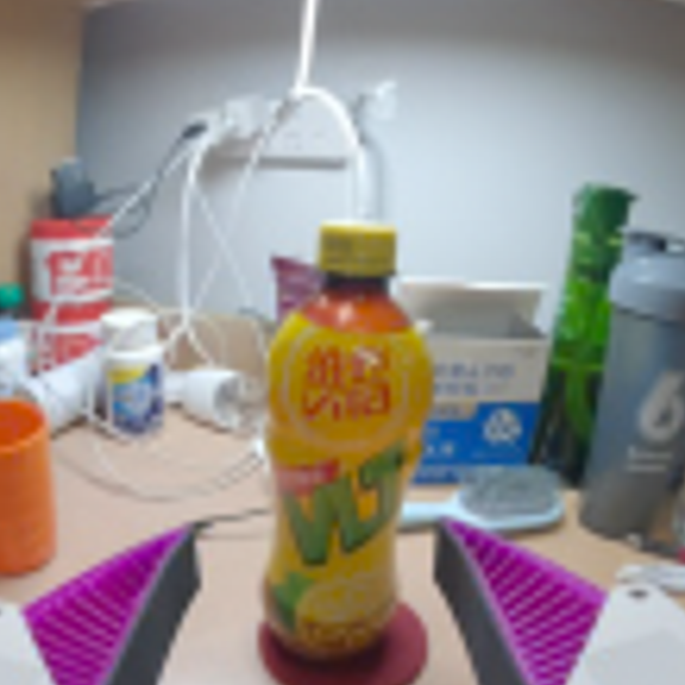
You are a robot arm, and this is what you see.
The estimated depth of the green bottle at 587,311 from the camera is 41.2 cm.
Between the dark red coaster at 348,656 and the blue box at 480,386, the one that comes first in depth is the dark red coaster.
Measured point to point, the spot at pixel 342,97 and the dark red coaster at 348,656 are 60.4 cm apart.
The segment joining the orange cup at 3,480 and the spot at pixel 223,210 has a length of 51.4 cm.
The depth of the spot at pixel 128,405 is 45.3 cm.
